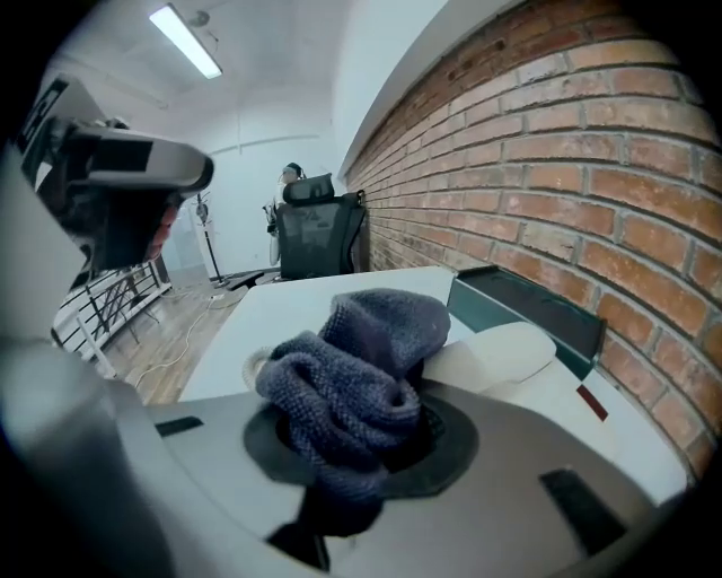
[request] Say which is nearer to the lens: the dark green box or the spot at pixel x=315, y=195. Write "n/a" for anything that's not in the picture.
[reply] The dark green box.
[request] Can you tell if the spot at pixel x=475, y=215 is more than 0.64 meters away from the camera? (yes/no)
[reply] No.
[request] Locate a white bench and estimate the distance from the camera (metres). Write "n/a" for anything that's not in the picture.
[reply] x=282, y=304, 0.362 meters
